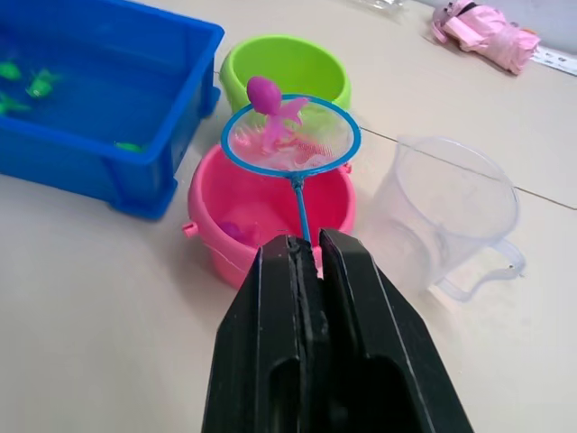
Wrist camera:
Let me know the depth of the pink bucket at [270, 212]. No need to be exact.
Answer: Looks like 291 mm.
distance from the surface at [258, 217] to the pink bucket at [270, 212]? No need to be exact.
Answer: That's roughly 11 mm.
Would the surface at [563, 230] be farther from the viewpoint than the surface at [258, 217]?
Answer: yep
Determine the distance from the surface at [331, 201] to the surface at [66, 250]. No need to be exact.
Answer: Straight line: 205 mm.
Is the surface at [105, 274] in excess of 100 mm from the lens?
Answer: yep
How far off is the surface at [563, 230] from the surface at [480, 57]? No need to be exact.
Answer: Roughly 324 mm in a straight line.
